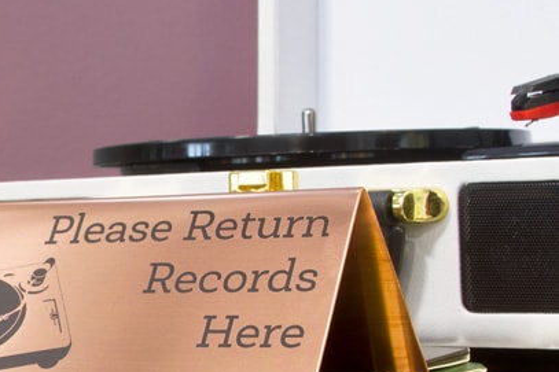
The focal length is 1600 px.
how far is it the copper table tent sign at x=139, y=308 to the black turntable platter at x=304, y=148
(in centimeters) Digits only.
17.5
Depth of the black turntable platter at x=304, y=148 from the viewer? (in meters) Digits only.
0.730
